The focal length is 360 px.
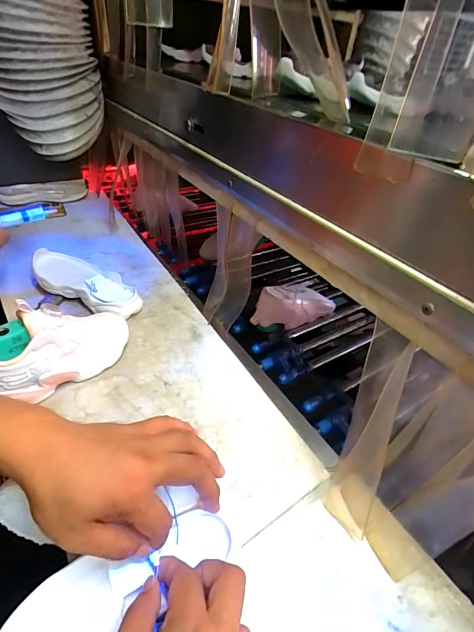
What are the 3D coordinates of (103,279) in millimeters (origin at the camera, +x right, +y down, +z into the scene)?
(-235, -65, 626)

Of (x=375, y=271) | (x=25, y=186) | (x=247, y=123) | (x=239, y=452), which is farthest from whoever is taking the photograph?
(x=25, y=186)

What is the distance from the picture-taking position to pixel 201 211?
1077mm

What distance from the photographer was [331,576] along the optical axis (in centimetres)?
32.6

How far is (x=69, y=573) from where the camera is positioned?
0.965 feet

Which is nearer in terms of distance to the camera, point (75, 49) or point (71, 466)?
point (71, 466)

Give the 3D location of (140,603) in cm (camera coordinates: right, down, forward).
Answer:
(-7.2, 21.6, 26.7)

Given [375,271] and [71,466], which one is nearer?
[71,466]

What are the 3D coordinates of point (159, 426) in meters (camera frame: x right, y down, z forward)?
(-0.072, 0.104, 0.335)

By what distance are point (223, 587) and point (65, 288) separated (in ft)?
1.622

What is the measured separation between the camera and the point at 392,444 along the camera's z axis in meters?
0.356

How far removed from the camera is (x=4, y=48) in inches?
25.28

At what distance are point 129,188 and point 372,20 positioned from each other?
83.9cm

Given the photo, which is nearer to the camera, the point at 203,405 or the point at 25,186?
the point at 203,405

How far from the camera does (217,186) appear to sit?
1.696 ft

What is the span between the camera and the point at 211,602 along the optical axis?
0.833 feet

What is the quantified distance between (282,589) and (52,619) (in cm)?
18.6

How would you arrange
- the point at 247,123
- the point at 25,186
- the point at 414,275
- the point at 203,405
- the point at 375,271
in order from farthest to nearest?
1. the point at 25,186
2. the point at 247,123
3. the point at 203,405
4. the point at 375,271
5. the point at 414,275

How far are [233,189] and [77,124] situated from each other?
52.1 cm

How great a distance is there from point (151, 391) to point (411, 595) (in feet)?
1.136

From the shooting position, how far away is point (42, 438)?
27.2 centimetres

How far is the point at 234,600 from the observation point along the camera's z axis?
25.9 cm

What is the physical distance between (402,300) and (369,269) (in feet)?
0.135
